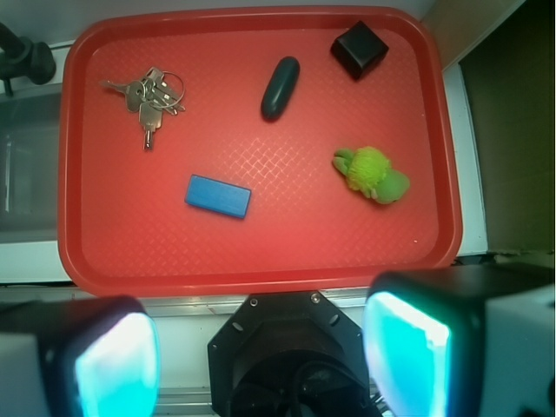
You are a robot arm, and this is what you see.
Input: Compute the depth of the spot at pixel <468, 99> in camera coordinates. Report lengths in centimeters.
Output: approximately 31.4 centimeters
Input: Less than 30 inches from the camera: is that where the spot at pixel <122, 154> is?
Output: yep
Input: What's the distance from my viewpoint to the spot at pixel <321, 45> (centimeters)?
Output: approximately 30.9 centimeters
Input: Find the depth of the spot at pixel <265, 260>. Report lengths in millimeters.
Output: approximately 289 millimeters
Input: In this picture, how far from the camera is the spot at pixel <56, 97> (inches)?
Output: approximately 11.8 inches
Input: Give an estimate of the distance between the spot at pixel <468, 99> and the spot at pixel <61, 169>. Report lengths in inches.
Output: approximately 17.8 inches
